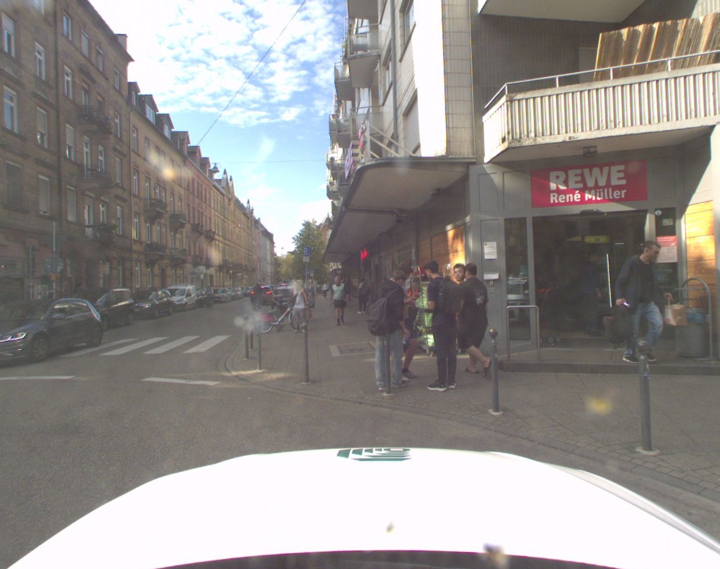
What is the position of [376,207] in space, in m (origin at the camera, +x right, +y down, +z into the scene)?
(0.44, -2.09, 12.24)

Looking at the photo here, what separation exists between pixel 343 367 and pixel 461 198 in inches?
154

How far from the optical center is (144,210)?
36442 millimetres

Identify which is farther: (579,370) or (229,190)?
(229,190)

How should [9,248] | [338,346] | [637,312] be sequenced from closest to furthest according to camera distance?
1. [637,312]
2. [338,346]
3. [9,248]

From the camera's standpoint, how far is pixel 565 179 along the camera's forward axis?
24.7 ft

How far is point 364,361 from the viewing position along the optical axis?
846 centimetres

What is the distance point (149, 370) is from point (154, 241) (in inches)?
1300

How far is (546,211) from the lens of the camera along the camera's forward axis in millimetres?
7754

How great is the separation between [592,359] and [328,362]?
4574mm

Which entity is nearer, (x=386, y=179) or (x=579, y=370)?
(x=579, y=370)

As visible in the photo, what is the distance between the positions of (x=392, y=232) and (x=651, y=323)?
10.6 m

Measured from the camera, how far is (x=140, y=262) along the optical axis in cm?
3565

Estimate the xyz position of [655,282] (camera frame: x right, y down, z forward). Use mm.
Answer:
(4397, -31, 6584)

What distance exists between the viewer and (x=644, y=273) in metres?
6.50

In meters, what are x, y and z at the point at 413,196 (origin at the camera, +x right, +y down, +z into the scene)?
(1.29, -2.07, 10.62)

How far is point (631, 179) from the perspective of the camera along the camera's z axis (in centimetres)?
733

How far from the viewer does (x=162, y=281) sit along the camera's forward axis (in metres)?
41.4

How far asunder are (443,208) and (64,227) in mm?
23106

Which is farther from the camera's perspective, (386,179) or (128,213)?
(128,213)

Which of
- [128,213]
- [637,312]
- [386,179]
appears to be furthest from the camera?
[128,213]

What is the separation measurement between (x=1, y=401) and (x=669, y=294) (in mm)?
9748

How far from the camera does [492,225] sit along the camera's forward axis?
8059 mm
